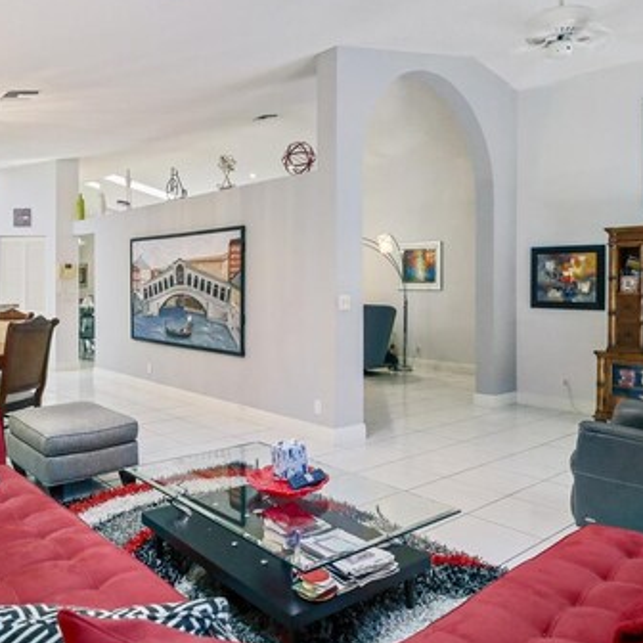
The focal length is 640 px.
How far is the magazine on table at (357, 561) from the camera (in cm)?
215.4
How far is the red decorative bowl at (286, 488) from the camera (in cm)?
244.1
